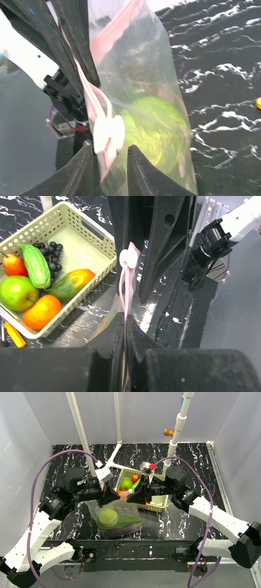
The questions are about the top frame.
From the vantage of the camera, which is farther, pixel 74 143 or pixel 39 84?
pixel 74 143

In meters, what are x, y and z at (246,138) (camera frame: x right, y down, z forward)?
(0.181, 0.065, 0.418)

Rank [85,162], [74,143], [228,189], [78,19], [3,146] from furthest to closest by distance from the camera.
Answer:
[3,146]
[74,143]
[228,189]
[78,19]
[85,162]

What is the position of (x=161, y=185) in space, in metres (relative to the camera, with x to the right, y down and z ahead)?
(0.010, 0.029, 0.086)

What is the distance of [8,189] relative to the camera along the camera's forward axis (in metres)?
0.523

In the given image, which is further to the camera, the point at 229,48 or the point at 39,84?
the point at 229,48

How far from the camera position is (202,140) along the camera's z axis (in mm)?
441

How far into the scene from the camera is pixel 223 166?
40.4cm

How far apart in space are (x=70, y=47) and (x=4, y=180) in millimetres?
516

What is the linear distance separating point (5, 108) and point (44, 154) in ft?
0.772

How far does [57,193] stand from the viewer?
7.5 centimetres

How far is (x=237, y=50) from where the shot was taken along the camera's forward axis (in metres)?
0.528

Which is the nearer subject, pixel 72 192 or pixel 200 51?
pixel 72 192

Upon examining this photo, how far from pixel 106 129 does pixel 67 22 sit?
5.9 cm

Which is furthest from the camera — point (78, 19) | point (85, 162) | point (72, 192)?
point (78, 19)

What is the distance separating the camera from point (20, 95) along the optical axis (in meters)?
0.704

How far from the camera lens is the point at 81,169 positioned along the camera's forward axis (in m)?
0.101

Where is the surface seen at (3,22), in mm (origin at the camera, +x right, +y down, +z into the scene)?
(-204, -122, 413)

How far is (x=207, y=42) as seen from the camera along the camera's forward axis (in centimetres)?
56.8

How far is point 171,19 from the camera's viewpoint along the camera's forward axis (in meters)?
0.656

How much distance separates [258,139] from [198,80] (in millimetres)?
157

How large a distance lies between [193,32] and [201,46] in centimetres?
5.3

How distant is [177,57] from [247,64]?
140 mm
